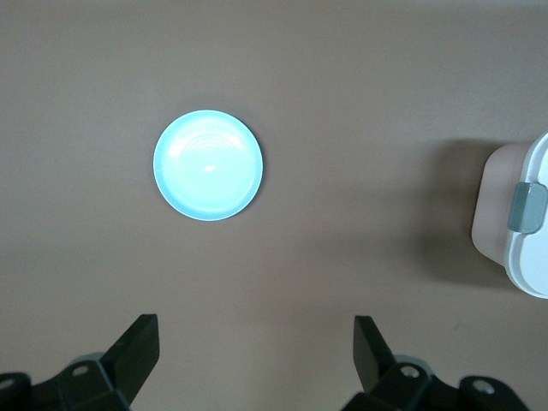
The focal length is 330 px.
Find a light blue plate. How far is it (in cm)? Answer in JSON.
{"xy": [208, 158], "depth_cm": 57.3}
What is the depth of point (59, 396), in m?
0.096
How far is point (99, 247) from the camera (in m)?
0.603
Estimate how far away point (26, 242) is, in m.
0.604
